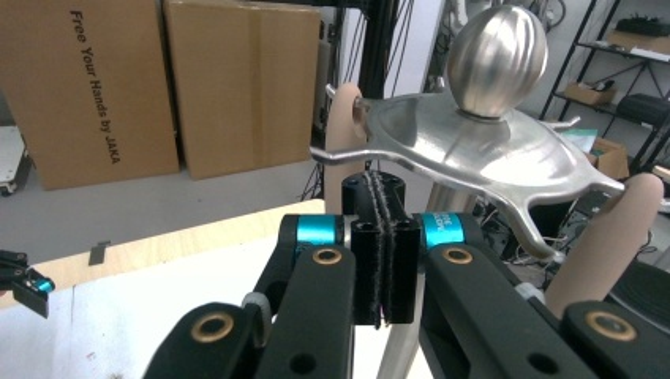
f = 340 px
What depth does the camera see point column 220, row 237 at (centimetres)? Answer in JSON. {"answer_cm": 64.4}
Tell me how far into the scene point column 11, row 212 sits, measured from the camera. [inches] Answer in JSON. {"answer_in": 60.6}
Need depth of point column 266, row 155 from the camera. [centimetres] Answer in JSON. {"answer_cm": 205.4}
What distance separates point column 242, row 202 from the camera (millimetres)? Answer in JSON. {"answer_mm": 1781}
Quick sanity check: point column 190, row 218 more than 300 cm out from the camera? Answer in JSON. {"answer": false}
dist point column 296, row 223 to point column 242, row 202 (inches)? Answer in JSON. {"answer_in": 69.1}
